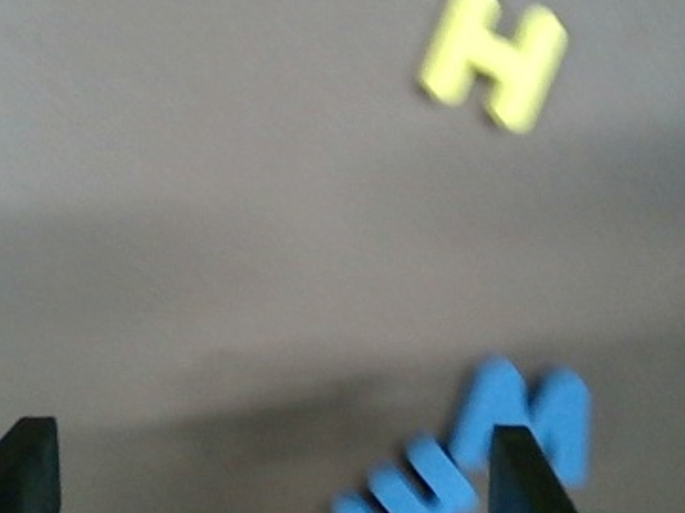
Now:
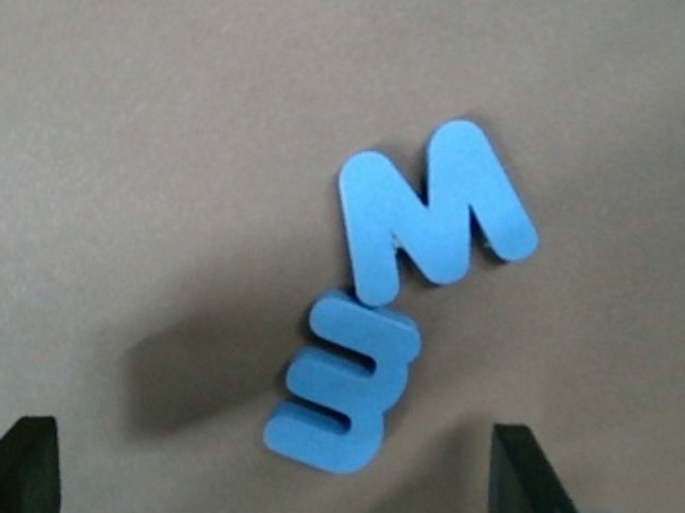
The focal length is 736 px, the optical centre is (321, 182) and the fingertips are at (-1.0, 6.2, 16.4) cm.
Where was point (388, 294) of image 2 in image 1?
[471, 458]
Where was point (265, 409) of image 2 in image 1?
[338, 487]
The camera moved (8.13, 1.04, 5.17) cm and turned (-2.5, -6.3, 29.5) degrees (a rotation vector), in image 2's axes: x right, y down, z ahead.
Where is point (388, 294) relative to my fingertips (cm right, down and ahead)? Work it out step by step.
Match in image 1: (471, 458)
Lens distortion: small
Without the rotation = (471, 458) rotated by (2.5, 6.3, -29.5) degrees = (665, 301)
Shift in x = 665 - 388 = 277 px
Pixels from centre = 665 - 321 = 344 px
Depth = (focal length * move right - pixels from centre * move ahead) / shift = (736 * 8.13 - 344 * 5.17) / 277 = (5983.68 - 1778.48) / 277 = 4205.2 / 277 = 15.2 cm
Right of the camera = (x - centre x) * depth / focal length = (388 - 321) * 15.2 / 736 = 1.4 cm
Down from the camera = (y - centre y) * depth / focal length = (294 - 182) * 15.2 / 736 = 2.3 cm
Offset = (right, down, depth) - fingertips = (1.4, 2.3, 15.2) - (-1.0, 6.2, 16.4) = (2.4, -3.9, -1.2) cm
Between the fingers? no
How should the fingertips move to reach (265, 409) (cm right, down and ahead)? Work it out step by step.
Match in image 1: (338, 487)
Lens distortion: small
Without the rotation = (338, 487) rotated by (2.5, 6.3, -29.5) degrees = (556, 389)
Shift in x = 556 - 265 = 291 px
Pixels from centre = 556 - 321 = 235 px
Depth = (focal length * move right - pixels from centre * move ahead) / shift = (736 * 8.13 - 235 * 5.17) / 291 = (5983.68 - 1214.95) / 291 = 4768.73 / 291 = 16.4 cm
Right of the camera = (x - centre x) * depth / focal length = (265 - 321) * 16.4 / 736 = -1.2 cm
Down from the camera = (y - centre y) * depth / focal length = (409 - 182) * 16.4 / 736 = 5.1 cm
Offset = (right, down, depth) - fingertips = (-1.2, 5.1, 16.4) - (-1.0, 6.2, 16.4) = (-0.2, -1.1, 0.0) cm
Between the fingers? maybe
